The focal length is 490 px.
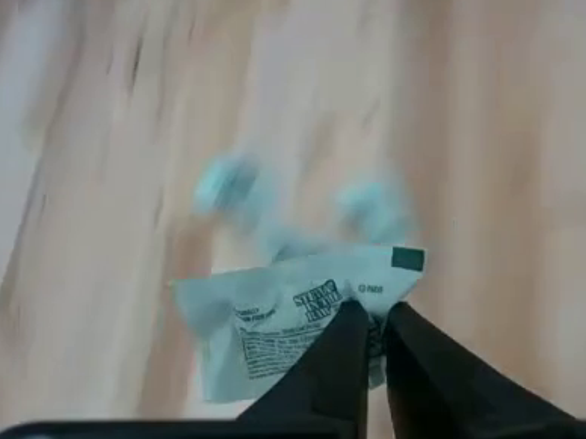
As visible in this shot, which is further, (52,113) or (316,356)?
(52,113)

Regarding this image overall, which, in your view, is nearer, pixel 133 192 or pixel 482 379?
pixel 482 379

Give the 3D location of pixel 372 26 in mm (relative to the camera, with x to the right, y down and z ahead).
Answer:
(49, -118, 301)

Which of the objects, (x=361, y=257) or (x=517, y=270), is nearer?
(x=361, y=257)

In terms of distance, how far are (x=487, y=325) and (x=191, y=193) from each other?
175mm

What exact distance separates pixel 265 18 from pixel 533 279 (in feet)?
0.756

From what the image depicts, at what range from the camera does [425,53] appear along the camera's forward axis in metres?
0.285

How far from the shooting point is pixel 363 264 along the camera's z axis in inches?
4.21

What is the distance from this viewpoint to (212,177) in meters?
0.286

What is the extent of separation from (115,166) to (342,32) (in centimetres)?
16.1

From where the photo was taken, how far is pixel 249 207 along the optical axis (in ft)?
0.891

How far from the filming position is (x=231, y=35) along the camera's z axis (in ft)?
1.068

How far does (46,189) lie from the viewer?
12.37 inches

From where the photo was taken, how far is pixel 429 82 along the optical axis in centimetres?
27.6

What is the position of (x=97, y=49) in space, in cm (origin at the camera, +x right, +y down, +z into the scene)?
(-13.2, -11.6, 35.0)

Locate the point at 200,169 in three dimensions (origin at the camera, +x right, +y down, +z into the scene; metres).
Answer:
(-0.053, -0.029, 0.291)

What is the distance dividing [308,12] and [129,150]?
0.467 feet

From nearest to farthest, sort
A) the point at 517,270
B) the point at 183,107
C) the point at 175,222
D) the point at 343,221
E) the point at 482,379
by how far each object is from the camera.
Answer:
the point at 482,379 < the point at 517,270 < the point at 343,221 < the point at 175,222 < the point at 183,107

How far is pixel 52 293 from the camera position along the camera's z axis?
11.24 inches

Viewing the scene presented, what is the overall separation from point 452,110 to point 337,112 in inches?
2.54

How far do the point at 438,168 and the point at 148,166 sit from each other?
0.169 m

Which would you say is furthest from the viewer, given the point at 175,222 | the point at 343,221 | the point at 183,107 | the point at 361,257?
the point at 183,107

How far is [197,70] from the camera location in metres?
0.321
